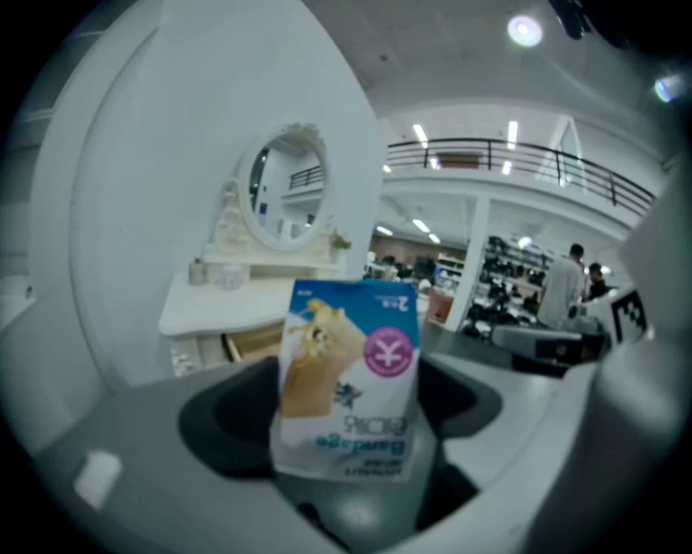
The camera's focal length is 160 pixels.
### Give me the depth of pixel [434, 143]. Answer in a sentence.
The camera is 8.3 ft from pixel [434, 143].

### Guess how far pixel [452, 316] is from the lens. Tell me briefly.
7.7 ft, roughly.

### Checking: how far is the box near [348, 372] from pixel [215, 271]? Tell me briefly.
roughly 2.1 ft

### What is the distance between pixel [403, 212] and pixel [452, 316], measured point to point? Tell me briefly.
Around 10.3 ft.

### So how far away from us is pixel [453, 186] in this picture? Answer in a sentence.
It's 7.5 ft away.

### distance camera pixel [215, 271]
Tell me briefly.
Maybe 1.6 ft.

